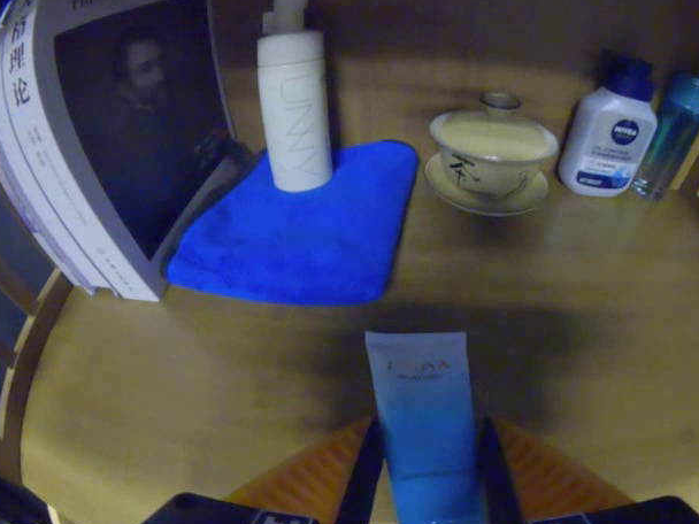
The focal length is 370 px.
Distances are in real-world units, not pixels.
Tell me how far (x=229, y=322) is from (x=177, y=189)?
114mm

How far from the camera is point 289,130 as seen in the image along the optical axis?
233 millimetres

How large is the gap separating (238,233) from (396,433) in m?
0.155

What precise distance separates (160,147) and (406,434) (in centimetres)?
22.6

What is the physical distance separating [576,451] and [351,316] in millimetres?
132

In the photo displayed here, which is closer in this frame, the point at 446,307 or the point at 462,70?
the point at 446,307

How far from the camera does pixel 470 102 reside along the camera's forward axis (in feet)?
0.777

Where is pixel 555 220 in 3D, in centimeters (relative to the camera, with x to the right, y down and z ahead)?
(14.1, -3.5, 22.7)

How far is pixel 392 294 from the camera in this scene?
0.641 feet

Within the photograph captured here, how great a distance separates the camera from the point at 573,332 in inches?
6.37

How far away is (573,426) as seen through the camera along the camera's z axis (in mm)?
126

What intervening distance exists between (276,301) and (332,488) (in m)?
0.125

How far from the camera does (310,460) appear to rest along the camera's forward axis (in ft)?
0.349

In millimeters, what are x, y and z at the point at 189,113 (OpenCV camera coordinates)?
(-120, -118, 223)

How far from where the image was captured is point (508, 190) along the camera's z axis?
0.681 feet

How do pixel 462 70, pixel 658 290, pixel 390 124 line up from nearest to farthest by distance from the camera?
1. pixel 658 290
2. pixel 462 70
3. pixel 390 124

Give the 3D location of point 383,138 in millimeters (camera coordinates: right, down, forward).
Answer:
(22, -111, 275)

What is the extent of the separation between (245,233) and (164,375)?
103mm

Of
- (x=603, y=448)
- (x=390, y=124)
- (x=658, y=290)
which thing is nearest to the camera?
(x=603, y=448)

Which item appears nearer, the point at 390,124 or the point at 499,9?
the point at 499,9

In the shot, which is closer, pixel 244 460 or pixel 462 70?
pixel 244 460

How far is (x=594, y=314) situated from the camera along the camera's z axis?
0.168m

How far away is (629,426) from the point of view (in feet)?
0.385
